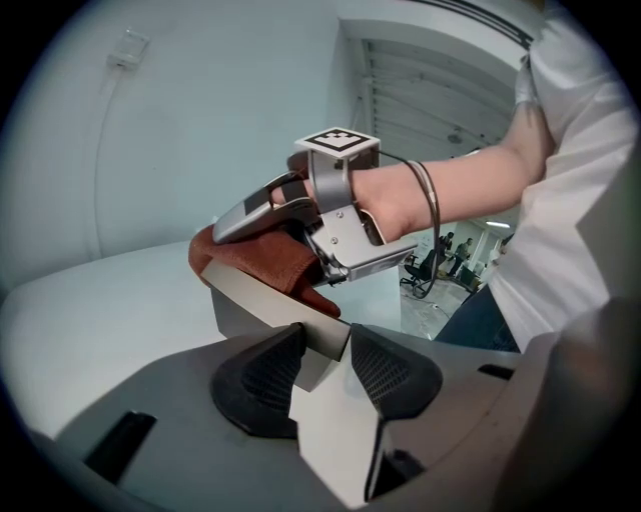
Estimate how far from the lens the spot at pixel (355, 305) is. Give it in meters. 0.279
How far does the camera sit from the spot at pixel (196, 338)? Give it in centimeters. 14.3
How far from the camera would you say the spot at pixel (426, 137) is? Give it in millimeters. 1817
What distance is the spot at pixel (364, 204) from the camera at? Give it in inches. 4.5
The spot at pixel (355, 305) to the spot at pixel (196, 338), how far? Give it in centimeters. 25.9
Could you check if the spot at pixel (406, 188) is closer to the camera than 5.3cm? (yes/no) No
